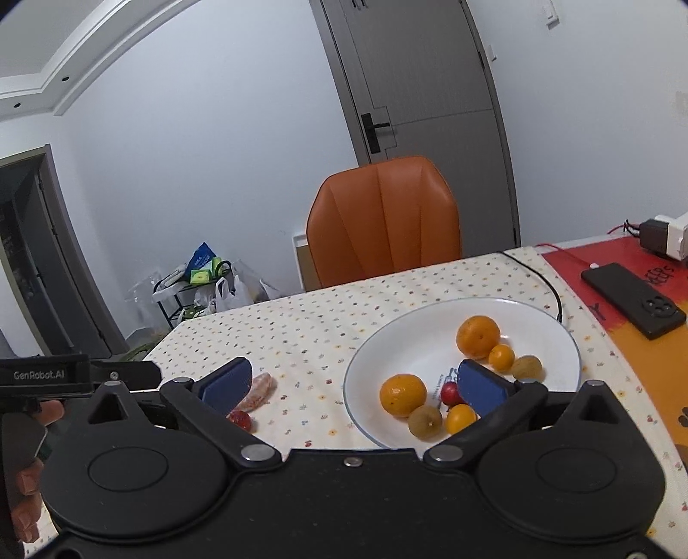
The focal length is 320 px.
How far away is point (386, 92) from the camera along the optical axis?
1.57m

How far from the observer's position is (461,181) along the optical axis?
1748 millimetres

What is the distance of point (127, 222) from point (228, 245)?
96.7cm

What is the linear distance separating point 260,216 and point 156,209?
0.86 meters

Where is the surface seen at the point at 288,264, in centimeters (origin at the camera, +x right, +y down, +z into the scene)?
(-42.6, -12.4, 207.7)

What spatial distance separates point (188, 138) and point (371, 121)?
1194 mm

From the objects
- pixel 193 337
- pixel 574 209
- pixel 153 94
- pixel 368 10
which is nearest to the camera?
pixel 193 337

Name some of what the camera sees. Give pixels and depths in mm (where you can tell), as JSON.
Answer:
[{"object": "charger", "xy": [662, 234]}, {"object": "phone", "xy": [632, 301]}, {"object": "white plate", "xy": [413, 340], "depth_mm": 334}, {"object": "brown fruit", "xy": [425, 422], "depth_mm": 223}]

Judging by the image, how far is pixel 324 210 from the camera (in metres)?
1.00

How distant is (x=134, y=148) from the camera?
179.4cm

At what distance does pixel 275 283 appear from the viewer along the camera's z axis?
2.11m

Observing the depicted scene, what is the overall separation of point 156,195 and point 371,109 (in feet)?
5.25

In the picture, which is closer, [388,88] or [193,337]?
[193,337]

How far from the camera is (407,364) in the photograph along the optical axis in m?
0.32

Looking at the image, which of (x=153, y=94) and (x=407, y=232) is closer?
(x=407, y=232)

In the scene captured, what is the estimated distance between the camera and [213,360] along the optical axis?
0.45 meters

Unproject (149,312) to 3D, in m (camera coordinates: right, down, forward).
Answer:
(-1.644, 0.236, 2.211)

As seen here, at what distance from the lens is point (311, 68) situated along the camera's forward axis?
154.6 centimetres
